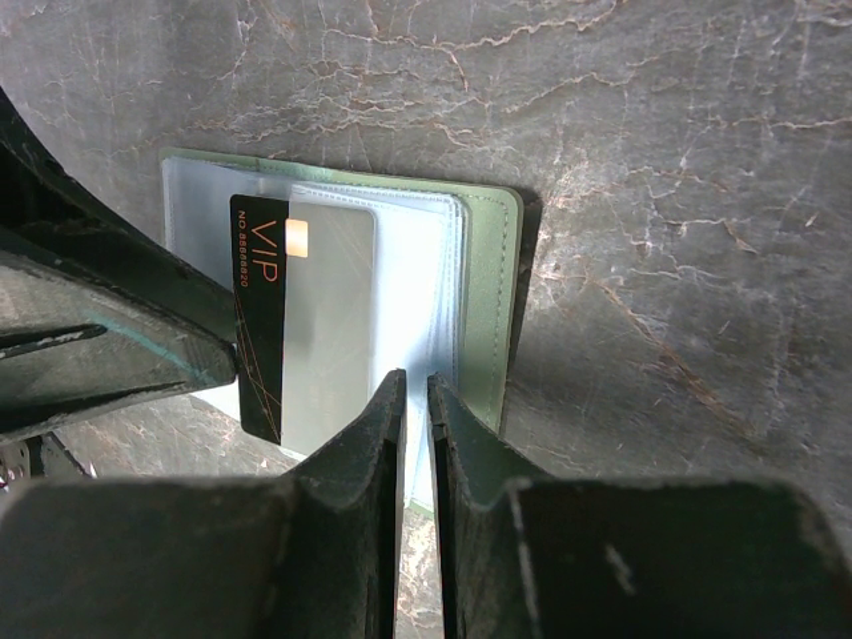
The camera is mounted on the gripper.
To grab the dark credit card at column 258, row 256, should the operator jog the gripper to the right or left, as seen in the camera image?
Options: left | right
left
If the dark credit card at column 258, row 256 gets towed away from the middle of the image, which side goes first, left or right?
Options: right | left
left
